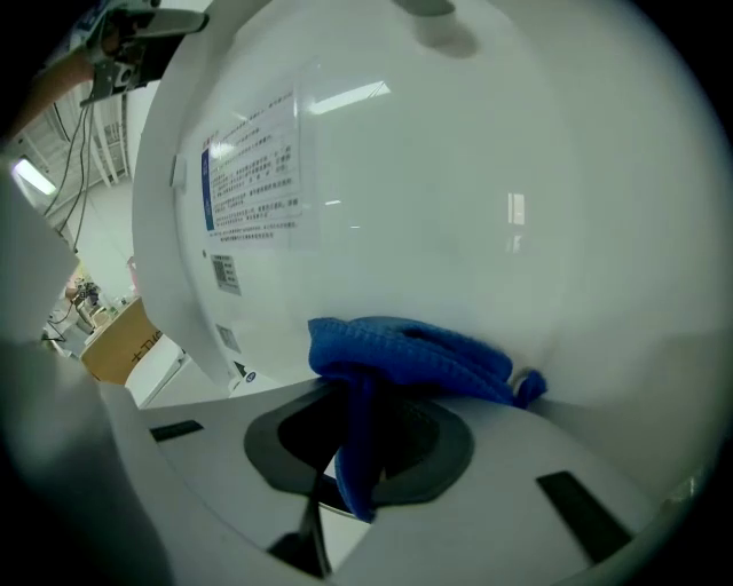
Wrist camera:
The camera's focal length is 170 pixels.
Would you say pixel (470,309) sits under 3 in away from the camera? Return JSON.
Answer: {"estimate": false}
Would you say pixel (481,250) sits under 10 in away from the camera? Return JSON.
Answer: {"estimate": true}
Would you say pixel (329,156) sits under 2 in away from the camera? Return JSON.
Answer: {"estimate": false}
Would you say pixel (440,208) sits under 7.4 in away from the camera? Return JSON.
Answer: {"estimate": true}
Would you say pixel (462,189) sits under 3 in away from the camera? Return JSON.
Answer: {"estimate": false}
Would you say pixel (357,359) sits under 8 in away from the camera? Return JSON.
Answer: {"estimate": true}
